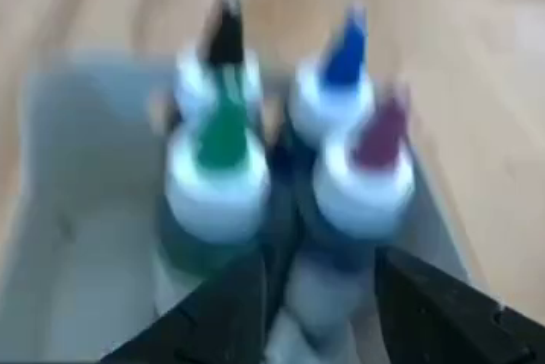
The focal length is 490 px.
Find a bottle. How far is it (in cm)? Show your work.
Location: (218, 178)
Endpoints: (164, 187), (267, 200)
Size in pixels = √((267 - 164)² + (200 - 187)²) = 104 px
Real size ≈ 2.9 cm
Depth = focal length × real size / size in pixels = 490 × 2.9 / 104 = 13.7 cm
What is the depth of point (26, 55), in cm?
30.7
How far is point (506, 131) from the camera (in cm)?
34.2
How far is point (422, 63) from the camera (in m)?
0.39
